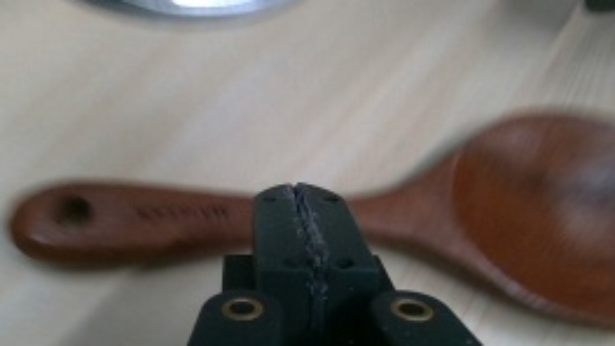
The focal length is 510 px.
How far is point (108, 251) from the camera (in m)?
0.134
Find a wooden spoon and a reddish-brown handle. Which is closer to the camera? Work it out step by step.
Wooden spoon: pixel (557, 209), depth ~ 16.4 cm
Reddish-brown handle: pixel (83, 223), depth ~ 13.4 cm
Depths: 13.4 < 16.4
Closer to the camera: reddish-brown handle
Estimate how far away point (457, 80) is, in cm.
19.5
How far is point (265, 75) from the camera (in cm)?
18.1
